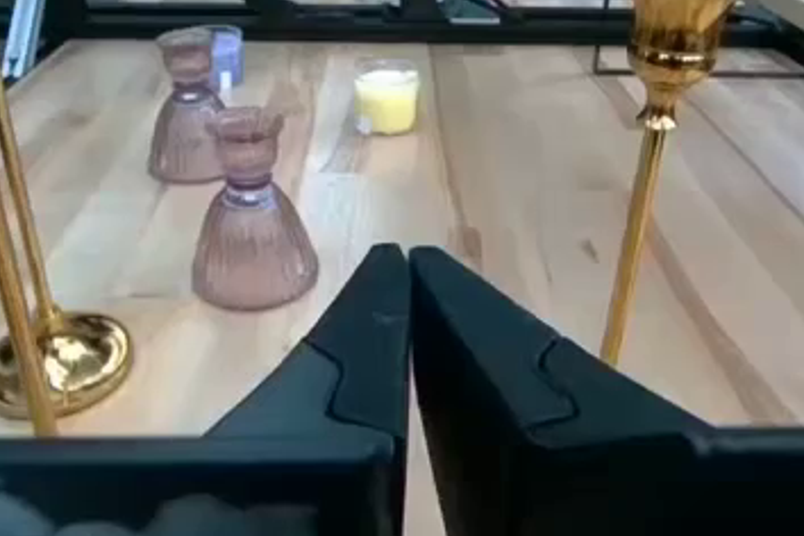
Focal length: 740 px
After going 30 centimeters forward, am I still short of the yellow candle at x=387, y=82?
yes
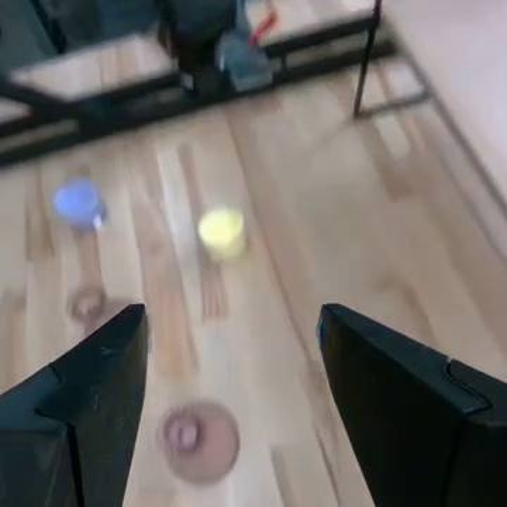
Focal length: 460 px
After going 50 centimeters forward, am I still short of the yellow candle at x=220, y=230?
no
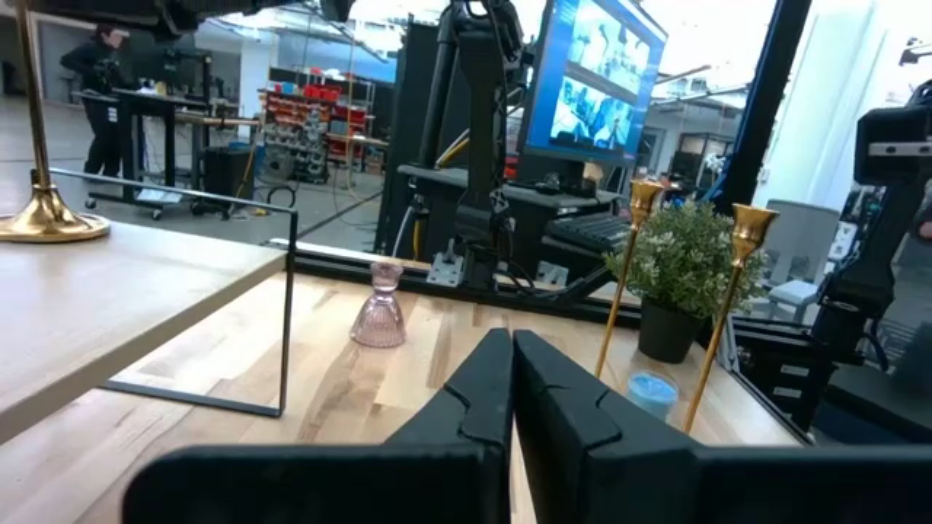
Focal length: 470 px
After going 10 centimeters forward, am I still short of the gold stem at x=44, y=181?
yes
